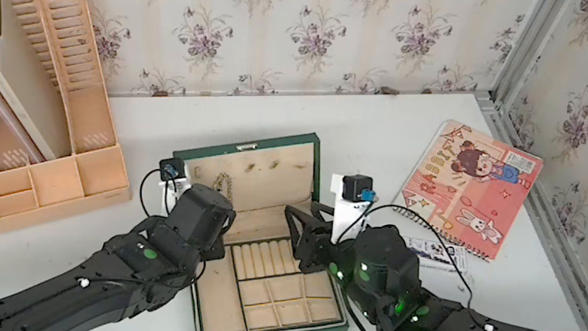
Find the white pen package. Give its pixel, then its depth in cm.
(433, 255), 97.0 cm
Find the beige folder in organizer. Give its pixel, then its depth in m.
(22, 73), 1.029 m
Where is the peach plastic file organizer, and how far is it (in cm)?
(4, 94), 87.6 cm
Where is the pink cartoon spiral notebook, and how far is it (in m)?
(469, 188), 1.073 m
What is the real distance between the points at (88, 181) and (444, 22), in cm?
77.9
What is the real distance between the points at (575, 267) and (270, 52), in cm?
70.1
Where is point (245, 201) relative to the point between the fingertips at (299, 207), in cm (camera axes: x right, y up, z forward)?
-7.4, 0.1, 8.3
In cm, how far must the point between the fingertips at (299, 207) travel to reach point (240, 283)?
16.1
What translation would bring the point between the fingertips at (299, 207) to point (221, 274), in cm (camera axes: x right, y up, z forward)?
-11.3, -11.8, 8.0
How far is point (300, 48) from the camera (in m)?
1.19
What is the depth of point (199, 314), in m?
0.86
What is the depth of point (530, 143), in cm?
119.4
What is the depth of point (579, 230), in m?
1.05
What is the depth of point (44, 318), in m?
0.50
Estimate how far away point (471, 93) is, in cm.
126.9
